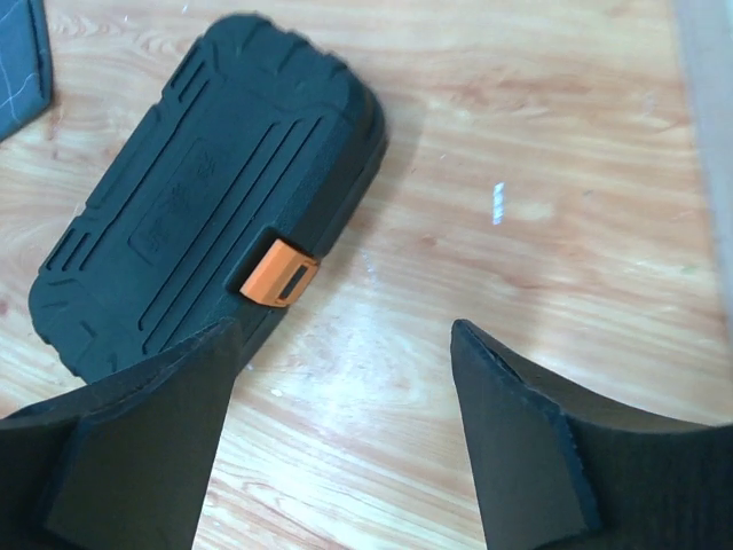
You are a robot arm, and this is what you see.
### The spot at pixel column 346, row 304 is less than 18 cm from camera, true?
no

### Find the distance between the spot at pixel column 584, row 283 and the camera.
25.3 cm

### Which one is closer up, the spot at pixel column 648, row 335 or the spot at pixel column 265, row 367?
the spot at pixel column 648, row 335

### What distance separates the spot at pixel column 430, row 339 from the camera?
27.3 cm

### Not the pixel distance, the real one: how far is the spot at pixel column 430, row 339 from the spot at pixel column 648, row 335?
11.9 cm

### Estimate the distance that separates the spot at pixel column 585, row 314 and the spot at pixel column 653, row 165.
9.5 cm

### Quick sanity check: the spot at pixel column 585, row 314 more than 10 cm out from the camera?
yes

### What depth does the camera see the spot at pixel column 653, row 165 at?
25.4 cm

